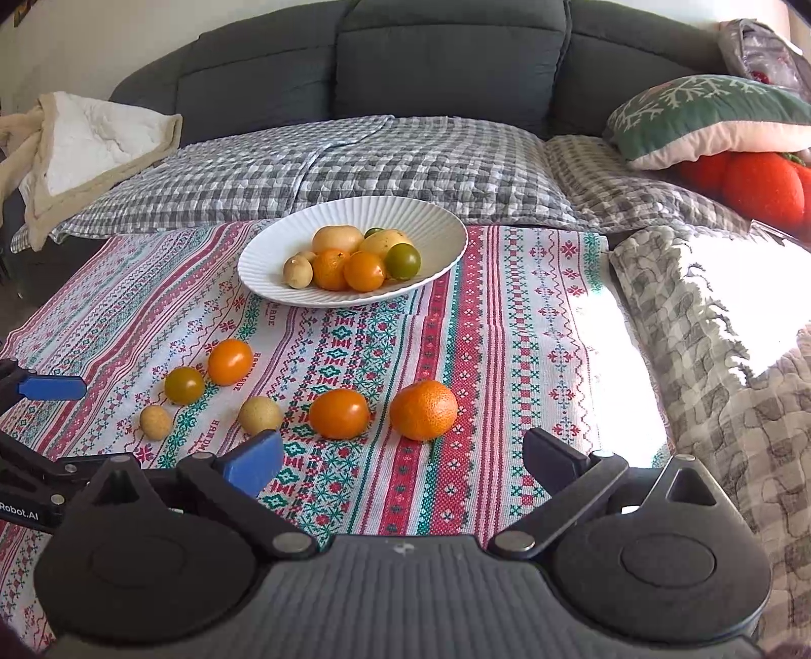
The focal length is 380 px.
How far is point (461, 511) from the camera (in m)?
0.181
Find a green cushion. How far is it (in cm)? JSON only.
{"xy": [688, 117], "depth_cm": 31.0}
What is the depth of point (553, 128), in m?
0.726
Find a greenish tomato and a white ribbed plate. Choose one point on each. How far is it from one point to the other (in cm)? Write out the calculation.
Greenish tomato: at (404, 261), depth ≈ 29.0 cm
White ribbed plate: at (437, 234), depth ≈ 35.5 cm
Gap in the image plane ≈ 5.4 cm
Depth gap = 35.5 − 29.0 = 6.5 cm
Total distance = √(gap in the image plane² + depth gap²) = √(5.4² + 6.5²) = 8.5 cm
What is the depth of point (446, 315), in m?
0.304
